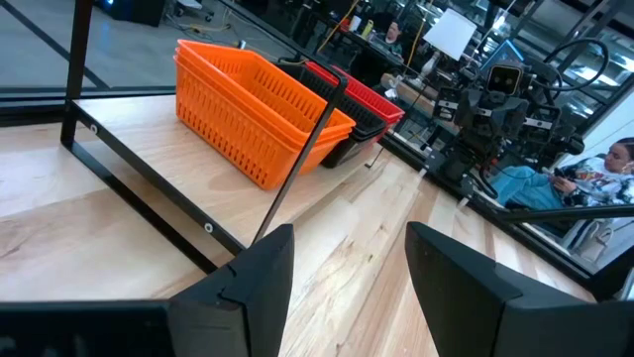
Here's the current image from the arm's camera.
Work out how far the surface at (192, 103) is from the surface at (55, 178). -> roughly 12.5 centimetres
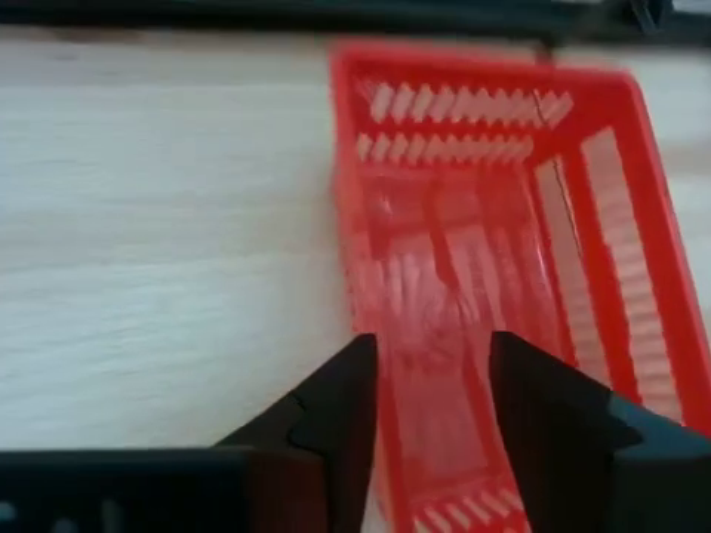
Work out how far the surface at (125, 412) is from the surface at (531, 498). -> roughly 12.6 centimetres
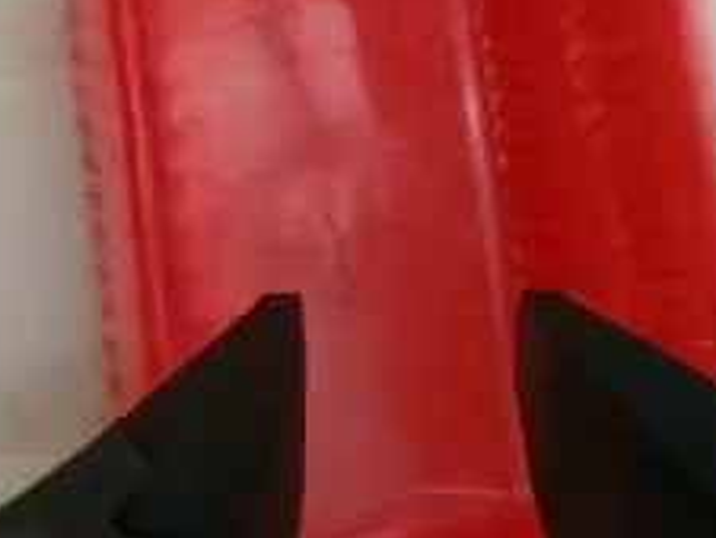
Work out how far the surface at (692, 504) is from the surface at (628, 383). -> roughly 1.6 centimetres
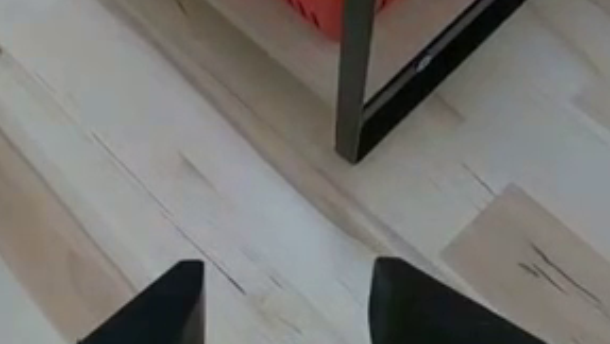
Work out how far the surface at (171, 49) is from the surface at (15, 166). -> roughly 9.0 centimetres
